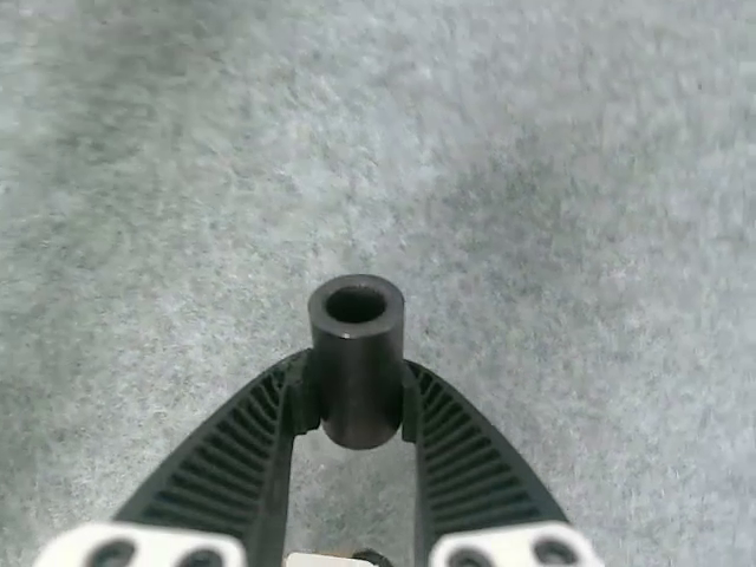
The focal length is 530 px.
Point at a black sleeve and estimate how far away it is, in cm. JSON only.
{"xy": [356, 356], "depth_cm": 11.3}
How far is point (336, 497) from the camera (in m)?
0.272
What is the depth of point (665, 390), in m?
0.288
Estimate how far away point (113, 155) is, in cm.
27.8
